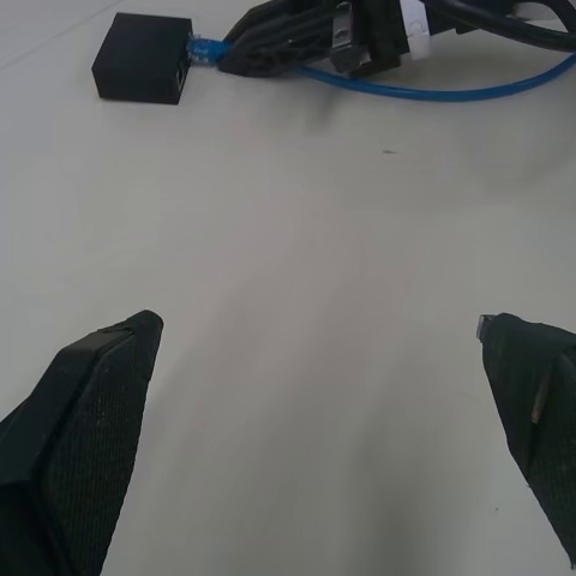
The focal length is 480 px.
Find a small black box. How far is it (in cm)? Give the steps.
Position in the image: (142, 60)
Edge pixels: (97, 54), (188, 62)
Size in the image = √((188 - 97)² + (62 - 54)²) = 91 px
True size ≈ 4.8 cm
Depth = focal length × true size / size in the image = 480 × 4.8 / 91 = 25.3 cm
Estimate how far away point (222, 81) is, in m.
0.264
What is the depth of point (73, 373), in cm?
7.0
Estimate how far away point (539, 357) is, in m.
0.077
